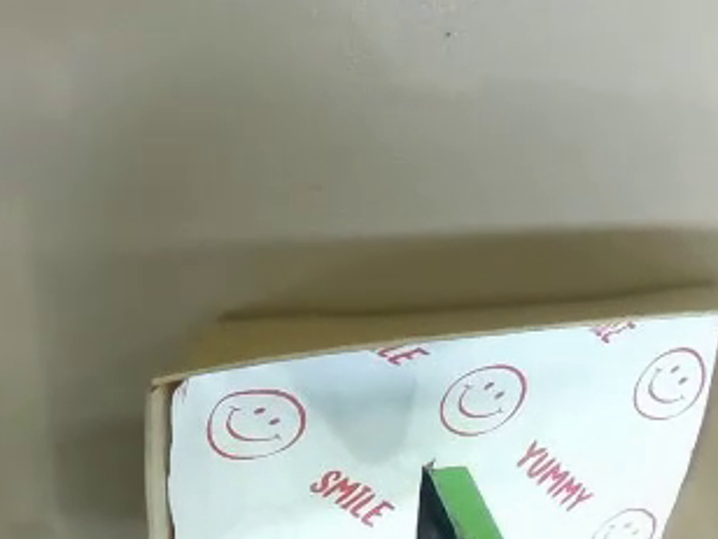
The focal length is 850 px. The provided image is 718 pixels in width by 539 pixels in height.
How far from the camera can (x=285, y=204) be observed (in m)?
0.148

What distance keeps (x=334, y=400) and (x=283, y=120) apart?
2.21 inches

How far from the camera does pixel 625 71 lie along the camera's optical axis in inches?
6.04

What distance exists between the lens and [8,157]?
0.132 m

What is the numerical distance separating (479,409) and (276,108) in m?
0.076

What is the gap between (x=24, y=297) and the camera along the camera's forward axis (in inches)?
5.65

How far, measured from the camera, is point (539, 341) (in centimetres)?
16.8

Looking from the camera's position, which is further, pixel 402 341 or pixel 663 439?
pixel 663 439

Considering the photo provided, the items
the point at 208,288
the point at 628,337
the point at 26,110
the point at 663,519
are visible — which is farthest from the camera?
the point at 663,519

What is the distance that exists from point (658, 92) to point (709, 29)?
0.017 meters

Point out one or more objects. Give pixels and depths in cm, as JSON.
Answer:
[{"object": "empty paper-lined box", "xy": [497, 453], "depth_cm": 18.0}]

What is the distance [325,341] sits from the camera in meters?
0.148

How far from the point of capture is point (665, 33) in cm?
15.2

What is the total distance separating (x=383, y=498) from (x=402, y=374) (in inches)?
1.26

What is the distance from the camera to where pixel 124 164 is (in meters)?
0.138

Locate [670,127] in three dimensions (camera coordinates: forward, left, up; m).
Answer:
(0.161, -0.063, 0.027)

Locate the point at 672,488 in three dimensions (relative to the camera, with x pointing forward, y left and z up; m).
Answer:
(0.193, -0.077, -0.052)
